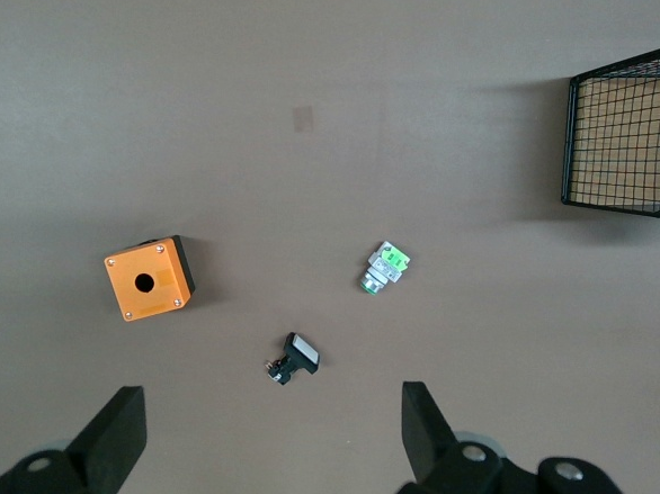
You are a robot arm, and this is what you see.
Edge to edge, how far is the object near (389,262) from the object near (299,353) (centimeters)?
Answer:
10
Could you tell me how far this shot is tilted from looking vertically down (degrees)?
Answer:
12
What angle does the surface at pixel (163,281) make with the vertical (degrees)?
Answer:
88
